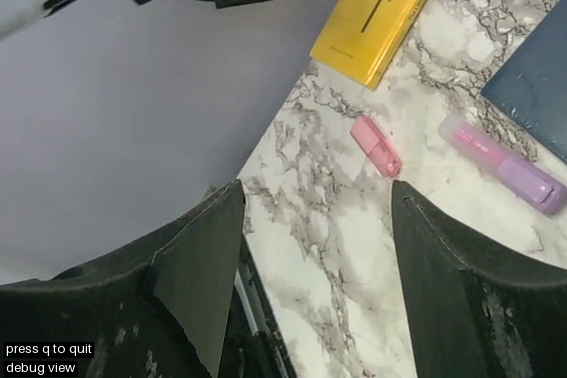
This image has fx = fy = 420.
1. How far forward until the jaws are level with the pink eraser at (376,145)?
17.7cm
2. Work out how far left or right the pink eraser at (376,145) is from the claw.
5.0cm right
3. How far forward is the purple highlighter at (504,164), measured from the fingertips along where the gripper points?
9.6cm
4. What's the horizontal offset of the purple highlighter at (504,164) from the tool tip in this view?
13.0cm right
